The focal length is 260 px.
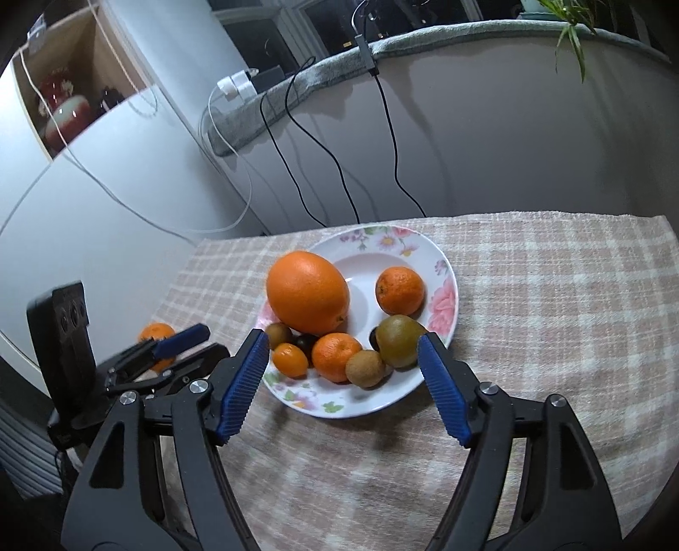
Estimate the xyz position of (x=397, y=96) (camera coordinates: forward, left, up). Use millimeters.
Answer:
(324, -84, 255)

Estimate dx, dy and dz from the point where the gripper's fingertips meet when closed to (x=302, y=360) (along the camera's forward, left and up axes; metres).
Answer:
(0.058, 0.030, -0.034)

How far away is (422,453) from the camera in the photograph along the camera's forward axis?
0.13m

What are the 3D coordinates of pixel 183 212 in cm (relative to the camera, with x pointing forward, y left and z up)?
(50.4, 35.8, 12.6)

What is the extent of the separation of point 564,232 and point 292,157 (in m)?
0.48

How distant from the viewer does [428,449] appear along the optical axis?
0.438 ft

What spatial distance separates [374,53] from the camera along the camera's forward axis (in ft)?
0.86

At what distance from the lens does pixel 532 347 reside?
0.470 feet

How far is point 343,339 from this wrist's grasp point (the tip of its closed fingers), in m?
0.06

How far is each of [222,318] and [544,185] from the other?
0.54 metres

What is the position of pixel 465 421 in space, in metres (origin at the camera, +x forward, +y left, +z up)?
(0.062, -0.037, -0.046)

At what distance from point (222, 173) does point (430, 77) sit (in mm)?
521

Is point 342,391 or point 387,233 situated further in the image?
point 387,233

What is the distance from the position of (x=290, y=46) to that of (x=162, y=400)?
1.25 meters

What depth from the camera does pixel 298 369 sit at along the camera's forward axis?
0.604 ft

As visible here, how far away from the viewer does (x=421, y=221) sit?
279 mm

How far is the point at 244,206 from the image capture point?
0.66m

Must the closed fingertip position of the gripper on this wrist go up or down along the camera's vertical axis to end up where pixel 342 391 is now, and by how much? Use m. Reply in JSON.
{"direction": "down", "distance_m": 0.051}

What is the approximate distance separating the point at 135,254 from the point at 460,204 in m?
0.64

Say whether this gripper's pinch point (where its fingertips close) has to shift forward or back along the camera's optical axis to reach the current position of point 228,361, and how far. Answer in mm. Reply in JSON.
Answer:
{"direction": "back", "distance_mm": 40}

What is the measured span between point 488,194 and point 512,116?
0.15 m

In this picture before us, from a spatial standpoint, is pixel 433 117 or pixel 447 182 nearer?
pixel 433 117

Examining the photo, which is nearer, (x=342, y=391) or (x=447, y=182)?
(x=342, y=391)

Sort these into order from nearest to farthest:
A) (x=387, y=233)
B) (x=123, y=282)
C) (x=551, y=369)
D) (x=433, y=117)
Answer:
(x=551, y=369) → (x=387, y=233) → (x=433, y=117) → (x=123, y=282)

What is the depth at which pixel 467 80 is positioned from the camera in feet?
0.86

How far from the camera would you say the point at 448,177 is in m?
0.41

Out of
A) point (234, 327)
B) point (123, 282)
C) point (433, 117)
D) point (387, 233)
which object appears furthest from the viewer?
point (123, 282)
